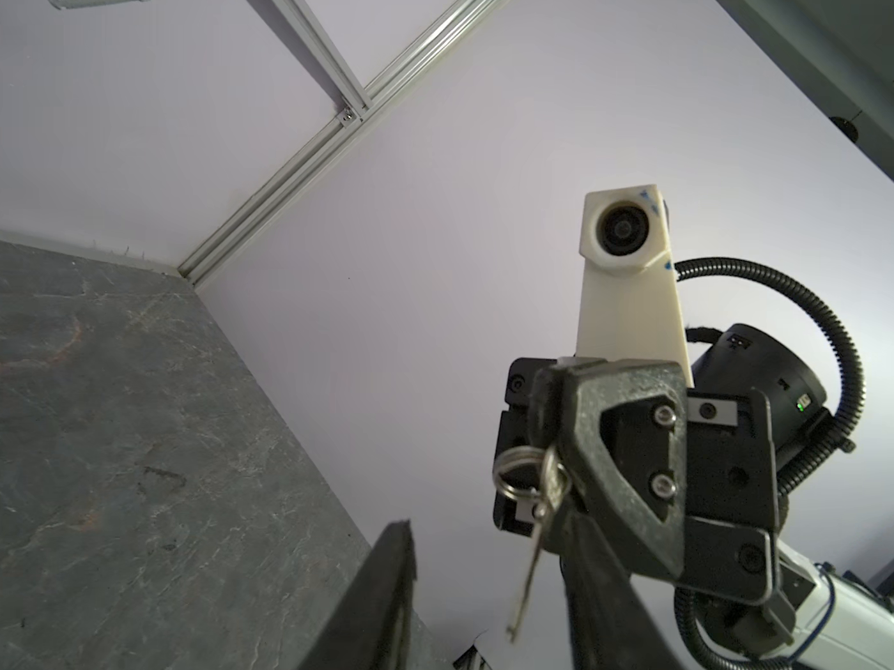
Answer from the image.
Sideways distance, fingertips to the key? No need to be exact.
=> right: 2 centimetres
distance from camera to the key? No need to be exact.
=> 10 centimetres
